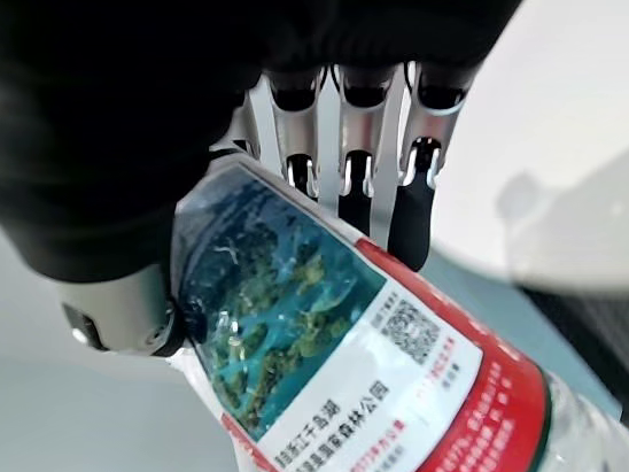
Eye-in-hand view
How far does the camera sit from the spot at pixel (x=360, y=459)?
6.6 cm
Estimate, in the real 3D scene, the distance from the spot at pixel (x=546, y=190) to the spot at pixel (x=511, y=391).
25.2 cm
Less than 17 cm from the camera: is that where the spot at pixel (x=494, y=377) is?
yes
